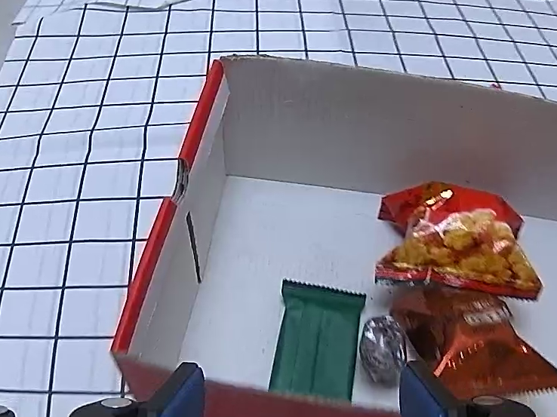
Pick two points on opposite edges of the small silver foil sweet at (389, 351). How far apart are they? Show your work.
True span: about 2.9 cm
Opposite edges: (359, 351), (409, 351)
Span in the image = 409 - 359 = 50 px
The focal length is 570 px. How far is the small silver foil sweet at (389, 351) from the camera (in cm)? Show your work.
Distance from the camera = focal length * true span / span in the image = 570 * 2.9 / 50 = 33.1 cm
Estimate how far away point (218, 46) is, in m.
0.539
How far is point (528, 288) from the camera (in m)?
0.336
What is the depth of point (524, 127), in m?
0.363
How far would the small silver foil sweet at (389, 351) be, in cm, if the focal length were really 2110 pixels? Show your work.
Distance from the camera = focal length * true span / span in the image = 2110 * 2.9 / 50 = 122.4 cm
